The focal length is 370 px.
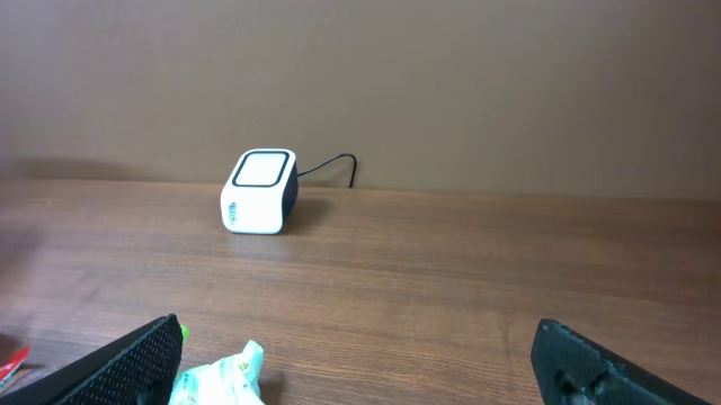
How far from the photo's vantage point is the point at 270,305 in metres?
0.380

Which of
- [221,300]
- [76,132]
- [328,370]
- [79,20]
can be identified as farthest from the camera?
[76,132]

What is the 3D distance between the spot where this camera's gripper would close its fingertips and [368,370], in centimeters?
23.4

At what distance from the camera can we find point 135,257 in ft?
1.543

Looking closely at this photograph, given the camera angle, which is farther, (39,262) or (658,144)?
(658,144)

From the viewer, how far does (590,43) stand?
489 millimetres

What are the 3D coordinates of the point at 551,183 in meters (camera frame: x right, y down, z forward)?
(0.311, -0.028, 0.582)

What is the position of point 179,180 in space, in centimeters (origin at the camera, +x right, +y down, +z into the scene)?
(-34.6, -4.0, 71.0)

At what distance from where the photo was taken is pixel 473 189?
61.0 cm

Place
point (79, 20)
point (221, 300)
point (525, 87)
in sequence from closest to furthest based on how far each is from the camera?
1. point (221, 300)
2. point (525, 87)
3. point (79, 20)

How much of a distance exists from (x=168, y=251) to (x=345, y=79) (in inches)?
14.03

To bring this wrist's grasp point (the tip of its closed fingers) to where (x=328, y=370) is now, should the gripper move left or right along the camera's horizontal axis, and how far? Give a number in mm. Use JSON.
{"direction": "left", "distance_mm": 24}

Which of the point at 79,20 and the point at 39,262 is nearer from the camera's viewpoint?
the point at 39,262

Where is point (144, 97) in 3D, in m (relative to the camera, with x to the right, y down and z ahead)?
(-0.378, -0.185, 0.646)

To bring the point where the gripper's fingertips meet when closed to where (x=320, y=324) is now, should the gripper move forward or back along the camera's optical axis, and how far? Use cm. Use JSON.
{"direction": "forward", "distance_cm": 25.7}

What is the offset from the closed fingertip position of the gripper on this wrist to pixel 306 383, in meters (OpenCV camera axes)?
(-0.040, 0.113, 0.200)

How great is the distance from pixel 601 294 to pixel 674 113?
1.053 ft

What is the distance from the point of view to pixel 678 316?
342mm

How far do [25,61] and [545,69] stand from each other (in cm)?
88.2

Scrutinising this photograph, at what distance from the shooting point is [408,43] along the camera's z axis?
530mm

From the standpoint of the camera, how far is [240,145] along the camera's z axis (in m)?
0.653

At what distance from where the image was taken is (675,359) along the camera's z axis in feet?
0.986

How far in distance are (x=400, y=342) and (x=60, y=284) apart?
1.316ft

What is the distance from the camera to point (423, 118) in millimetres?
574

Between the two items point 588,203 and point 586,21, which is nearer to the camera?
point 586,21

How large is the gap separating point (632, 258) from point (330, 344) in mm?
367

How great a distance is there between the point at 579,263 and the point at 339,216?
0.316m
